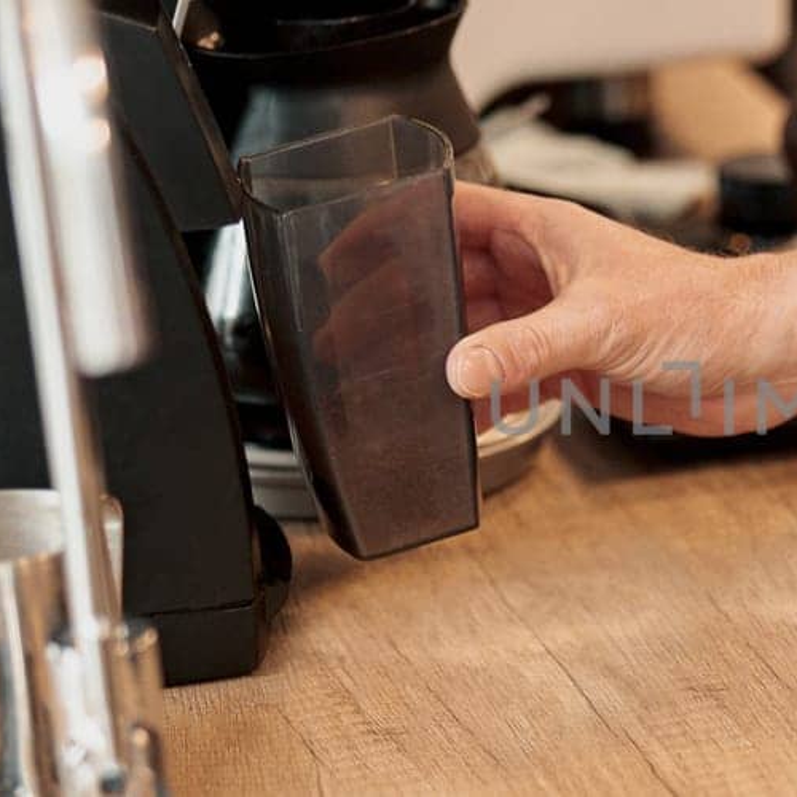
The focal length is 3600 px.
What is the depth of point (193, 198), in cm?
137.0
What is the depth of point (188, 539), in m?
1.412
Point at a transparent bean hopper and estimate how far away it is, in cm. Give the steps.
Pixel: (367, 327)
Edge pixels: (337, 134), (399, 547)
Apparent size = √((399 - 337)² + (547 - 134)²) = 418 px
True size ≈ 16.5 cm
Depth = focal length × true size / apparent size = 3600 × 16.5 / 418 = 142.1 cm
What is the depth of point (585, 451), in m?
1.688
